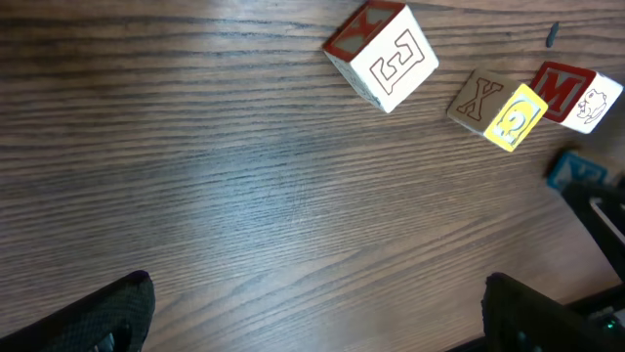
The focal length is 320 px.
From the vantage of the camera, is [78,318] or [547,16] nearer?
[78,318]

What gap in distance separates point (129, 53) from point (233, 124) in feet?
0.159

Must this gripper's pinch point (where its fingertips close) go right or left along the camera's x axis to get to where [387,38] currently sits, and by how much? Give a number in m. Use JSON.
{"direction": "right", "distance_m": 0.028}

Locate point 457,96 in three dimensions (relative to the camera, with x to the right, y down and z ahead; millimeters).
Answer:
(81, -45, 178)

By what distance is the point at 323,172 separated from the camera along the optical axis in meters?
0.176

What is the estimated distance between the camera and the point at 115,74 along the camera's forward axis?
12.1 centimetres

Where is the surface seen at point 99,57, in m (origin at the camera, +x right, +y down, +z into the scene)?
(-0.079, -0.044, 0.116)

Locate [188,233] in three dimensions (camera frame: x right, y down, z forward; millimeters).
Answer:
(-66, 30, 168)

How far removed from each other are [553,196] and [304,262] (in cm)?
22.0

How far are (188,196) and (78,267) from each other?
66 mm

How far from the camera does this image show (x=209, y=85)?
0.439 ft

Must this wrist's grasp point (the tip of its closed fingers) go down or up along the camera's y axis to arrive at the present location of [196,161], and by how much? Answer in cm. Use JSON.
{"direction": "up", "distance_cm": 4.1}

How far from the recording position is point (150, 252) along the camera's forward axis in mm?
167

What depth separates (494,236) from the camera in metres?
0.269

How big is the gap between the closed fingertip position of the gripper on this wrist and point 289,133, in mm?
84

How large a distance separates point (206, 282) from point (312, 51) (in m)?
0.144

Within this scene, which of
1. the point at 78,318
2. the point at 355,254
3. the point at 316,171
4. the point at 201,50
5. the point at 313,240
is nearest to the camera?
the point at 78,318

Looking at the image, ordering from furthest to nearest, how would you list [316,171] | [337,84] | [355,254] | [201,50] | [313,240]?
[355,254] → [313,240] → [316,171] → [337,84] → [201,50]

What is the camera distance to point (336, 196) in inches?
7.41

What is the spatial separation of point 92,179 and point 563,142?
0.982ft

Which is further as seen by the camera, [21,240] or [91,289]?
[91,289]

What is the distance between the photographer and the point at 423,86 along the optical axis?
16.8cm

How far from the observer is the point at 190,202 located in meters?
0.160

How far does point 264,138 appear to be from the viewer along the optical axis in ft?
0.507

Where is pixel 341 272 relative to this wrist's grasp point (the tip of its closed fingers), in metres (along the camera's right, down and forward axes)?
(0.021, 0.035, 0.132)

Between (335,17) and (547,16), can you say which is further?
(547,16)

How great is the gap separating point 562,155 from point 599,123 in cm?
3.4
